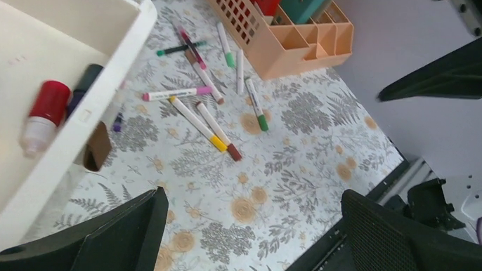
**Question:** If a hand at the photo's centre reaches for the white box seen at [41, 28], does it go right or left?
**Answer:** Left.

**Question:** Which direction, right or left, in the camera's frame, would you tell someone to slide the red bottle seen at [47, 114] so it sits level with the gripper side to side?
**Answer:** Right.

